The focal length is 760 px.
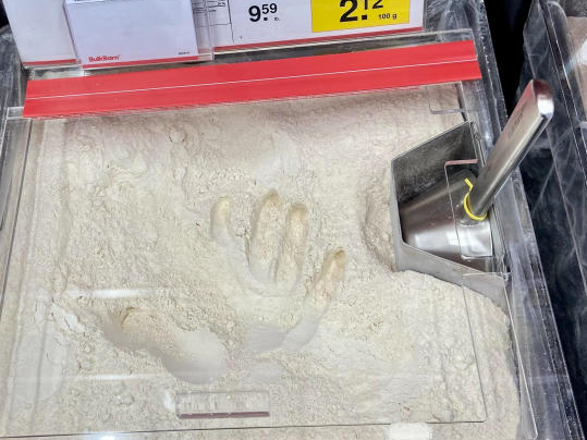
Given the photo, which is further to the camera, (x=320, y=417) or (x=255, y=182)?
(x=255, y=182)

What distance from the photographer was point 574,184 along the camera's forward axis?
0.80 m

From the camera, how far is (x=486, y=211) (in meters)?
0.76

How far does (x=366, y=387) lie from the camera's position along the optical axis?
0.71 meters

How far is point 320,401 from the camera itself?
0.70 meters

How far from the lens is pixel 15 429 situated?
0.69 meters

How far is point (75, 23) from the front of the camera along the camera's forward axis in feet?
2.51

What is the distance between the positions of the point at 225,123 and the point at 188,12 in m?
0.14

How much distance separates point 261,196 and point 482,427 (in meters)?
0.31

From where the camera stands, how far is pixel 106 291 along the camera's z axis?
29.8 inches

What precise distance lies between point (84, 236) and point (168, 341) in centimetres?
15

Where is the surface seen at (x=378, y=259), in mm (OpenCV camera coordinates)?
(84, 39, 774)

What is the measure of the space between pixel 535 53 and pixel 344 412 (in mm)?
490

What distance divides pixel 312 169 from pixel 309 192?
0.03 meters

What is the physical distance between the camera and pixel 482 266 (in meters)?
0.76

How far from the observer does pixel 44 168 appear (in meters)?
0.84

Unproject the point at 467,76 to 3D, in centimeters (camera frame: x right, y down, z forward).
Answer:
(19, -16, 84)

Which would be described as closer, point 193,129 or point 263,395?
point 263,395

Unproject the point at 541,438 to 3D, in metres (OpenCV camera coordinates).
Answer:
(0.21, 0.19, 0.68)

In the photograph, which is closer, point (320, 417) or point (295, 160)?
point (320, 417)

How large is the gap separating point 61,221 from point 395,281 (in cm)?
36
